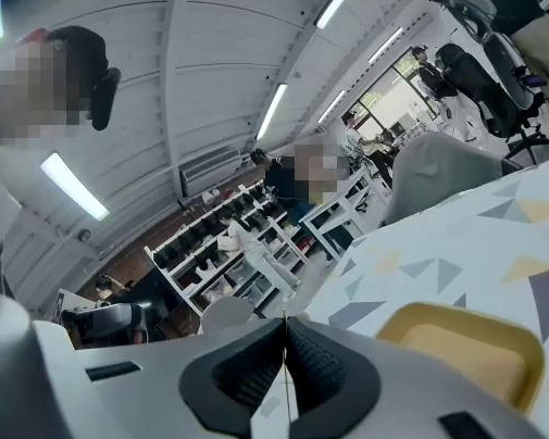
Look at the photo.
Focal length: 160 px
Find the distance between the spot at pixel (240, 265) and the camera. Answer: about 2.582 m
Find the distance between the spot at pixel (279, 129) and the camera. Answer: about 4.264 m
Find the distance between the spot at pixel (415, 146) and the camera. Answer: about 0.517 m
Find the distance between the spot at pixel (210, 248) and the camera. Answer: about 2.591 m
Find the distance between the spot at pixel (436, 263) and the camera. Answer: about 0.194 m
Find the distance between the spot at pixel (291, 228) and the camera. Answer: about 3.423 m
